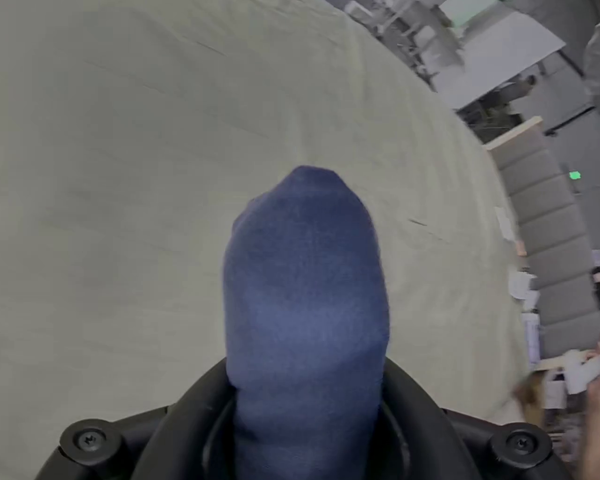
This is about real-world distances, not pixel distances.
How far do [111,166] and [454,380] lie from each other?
56.1cm

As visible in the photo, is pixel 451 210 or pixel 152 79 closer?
pixel 152 79

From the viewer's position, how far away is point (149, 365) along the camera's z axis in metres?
0.17

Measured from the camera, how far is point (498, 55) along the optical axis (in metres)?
1.96

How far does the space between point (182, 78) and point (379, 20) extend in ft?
14.07

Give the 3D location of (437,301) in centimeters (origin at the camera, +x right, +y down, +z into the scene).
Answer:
(22.9, 10.6, 40.1)

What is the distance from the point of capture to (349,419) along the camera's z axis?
0.217 ft

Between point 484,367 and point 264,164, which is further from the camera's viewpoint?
point 484,367

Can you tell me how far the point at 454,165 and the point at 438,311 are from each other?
0.52m

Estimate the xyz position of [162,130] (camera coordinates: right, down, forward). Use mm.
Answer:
(-138, -107, 228)

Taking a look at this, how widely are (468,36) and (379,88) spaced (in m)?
3.69

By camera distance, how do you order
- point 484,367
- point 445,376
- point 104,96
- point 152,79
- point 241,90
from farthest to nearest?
point 484,367 → point 445,376 → point 241,90 → point 152,79 → point 104,96

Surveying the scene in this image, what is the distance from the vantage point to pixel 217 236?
233 millimetres

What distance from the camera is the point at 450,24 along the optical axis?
2.35m

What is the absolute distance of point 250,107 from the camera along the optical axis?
0.992ft

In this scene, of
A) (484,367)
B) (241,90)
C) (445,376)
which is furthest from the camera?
(484,367)

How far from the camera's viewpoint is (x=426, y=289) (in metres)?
0.39

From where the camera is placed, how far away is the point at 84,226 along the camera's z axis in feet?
0.55

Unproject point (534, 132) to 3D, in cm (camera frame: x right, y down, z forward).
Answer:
(121.4, -53.5, 94.1)

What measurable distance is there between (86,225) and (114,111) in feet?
0.39

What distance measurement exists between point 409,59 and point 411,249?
3836mm

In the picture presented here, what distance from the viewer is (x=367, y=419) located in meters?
0.07

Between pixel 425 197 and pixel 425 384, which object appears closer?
pixel 425 384
